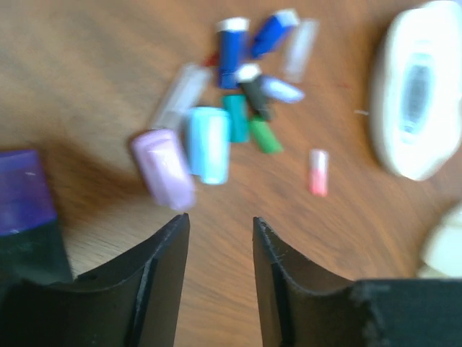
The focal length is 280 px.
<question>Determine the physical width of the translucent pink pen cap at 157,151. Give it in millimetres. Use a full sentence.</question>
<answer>For the translucent pink pen cap at 157,151, the width is 24mm.</answer>
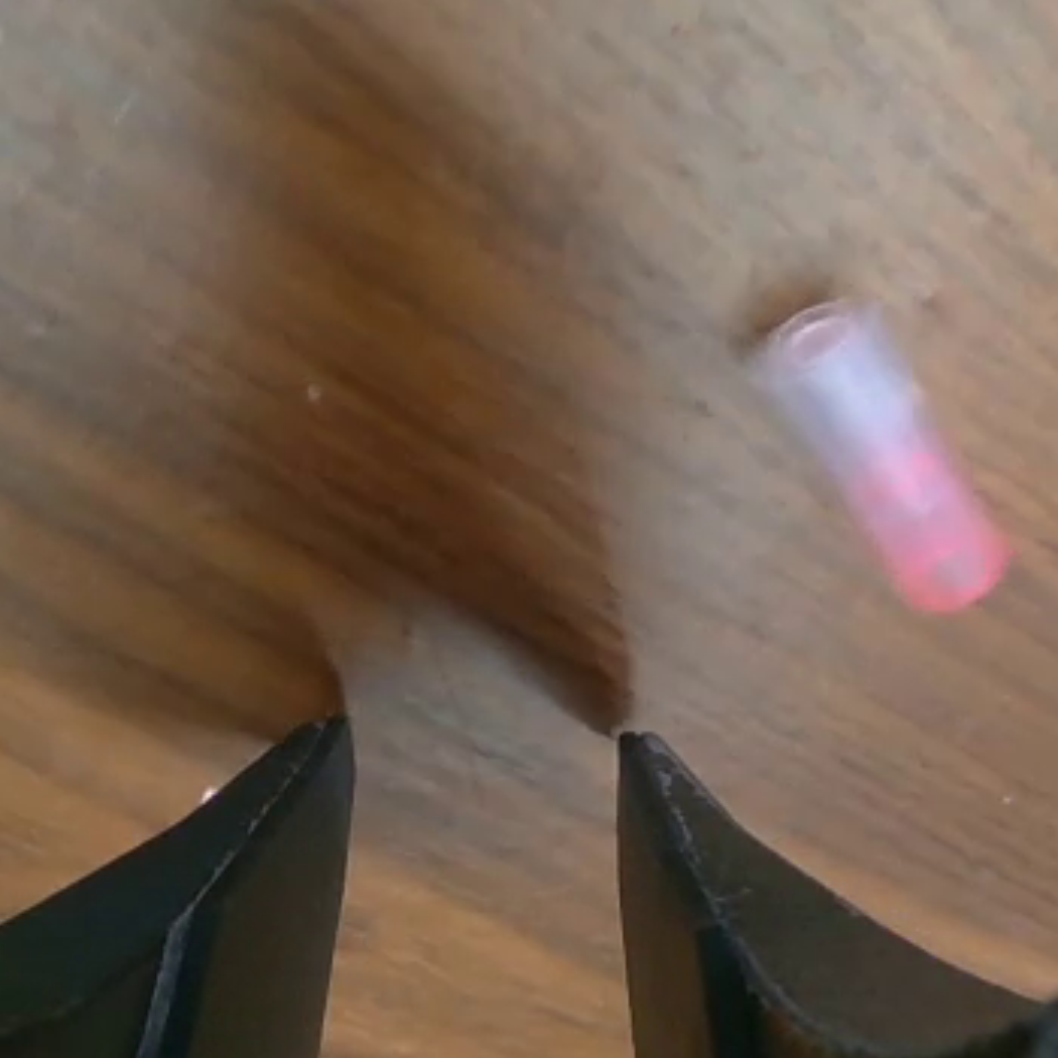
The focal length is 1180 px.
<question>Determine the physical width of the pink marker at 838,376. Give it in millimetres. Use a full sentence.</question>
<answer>For the pink marker at 838,376, the width is 12mm.</answer>
